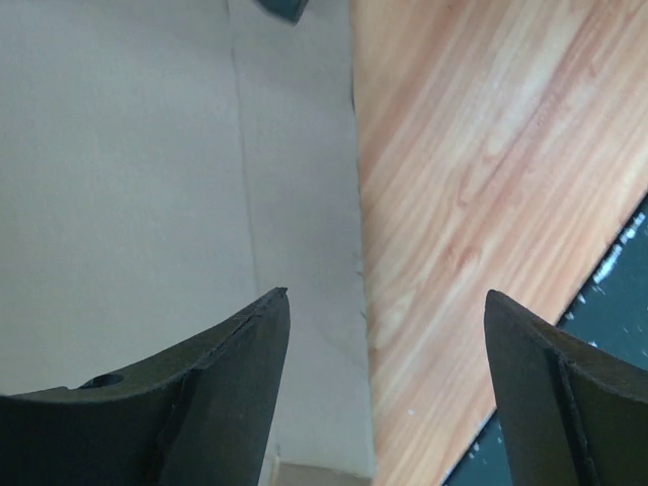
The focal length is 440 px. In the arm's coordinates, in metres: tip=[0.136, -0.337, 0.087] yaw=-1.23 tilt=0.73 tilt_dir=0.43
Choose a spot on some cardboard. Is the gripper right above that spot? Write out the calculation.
Cardboard: at (157, 179)
Going straight down, the gripper lands at: (398, 256)
Gap right in the picture ≈ -0.125 m
Gap up in the picture ≈ 0.037 m
Picture right, in the arm's axes = (cos(yaw), sin(yaw)) = (cos(-1.23), sin(-1.23)) = (0.334, -0.942)
Picture up, in the arm's axes = (-sin(yaw), cos(yaw)) = (0.942, 0.334)
Move = gap right · picture right + gap up · picture up = -0.125 · (0.334, -0.942) + 0.037 · (0.942, 0.334) = (-0.007, 0.130) m
Target = tip + move = (0.136, -0.337) + (-0.007, 0.130) = (0.129, -0.207) m
Length of the move = √((-0.007)² + 0.130²) = 0.130 m
Lined up (within 0.02 m)? 0.130 ≥ 0.02, so no
